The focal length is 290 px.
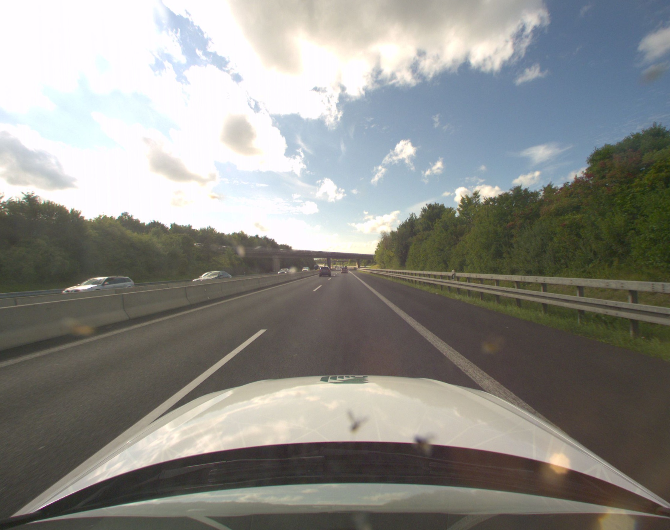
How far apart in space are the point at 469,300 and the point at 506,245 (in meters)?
7.05

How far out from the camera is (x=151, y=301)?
10.3 metres

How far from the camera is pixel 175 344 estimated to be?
237 inches

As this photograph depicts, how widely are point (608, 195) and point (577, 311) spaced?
204 inches

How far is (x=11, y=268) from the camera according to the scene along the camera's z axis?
24.7 meters

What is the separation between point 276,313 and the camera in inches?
390

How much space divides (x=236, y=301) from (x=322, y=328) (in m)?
7.71

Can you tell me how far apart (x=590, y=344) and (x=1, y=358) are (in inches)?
426

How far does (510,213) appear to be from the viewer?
1708cm

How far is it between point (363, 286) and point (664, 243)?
55.3 feet

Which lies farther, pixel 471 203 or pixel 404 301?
pixel 471 203

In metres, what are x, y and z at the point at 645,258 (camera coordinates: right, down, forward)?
(9.43, -0.18, 8.62)

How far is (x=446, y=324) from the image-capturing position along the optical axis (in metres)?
7.54

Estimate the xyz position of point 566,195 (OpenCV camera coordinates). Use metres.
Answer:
(9.38, -2.76, 11.58)

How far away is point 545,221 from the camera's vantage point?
1375cm

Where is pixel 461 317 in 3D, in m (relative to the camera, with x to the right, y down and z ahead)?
(3.70, 1.52, 8.38)

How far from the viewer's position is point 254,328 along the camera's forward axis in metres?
7.63

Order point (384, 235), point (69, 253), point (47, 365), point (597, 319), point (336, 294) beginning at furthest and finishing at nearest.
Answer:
point (384, 235), point (69, 253), point (336, 294), point (597, 319), point (47, 365)

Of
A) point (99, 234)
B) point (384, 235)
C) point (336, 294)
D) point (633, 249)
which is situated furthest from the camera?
point (384, 235)

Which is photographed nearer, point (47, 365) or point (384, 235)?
point (47, 365)

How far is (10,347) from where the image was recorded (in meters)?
5.83

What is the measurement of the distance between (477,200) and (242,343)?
2672 centimetres

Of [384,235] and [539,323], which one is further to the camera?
[384,235]
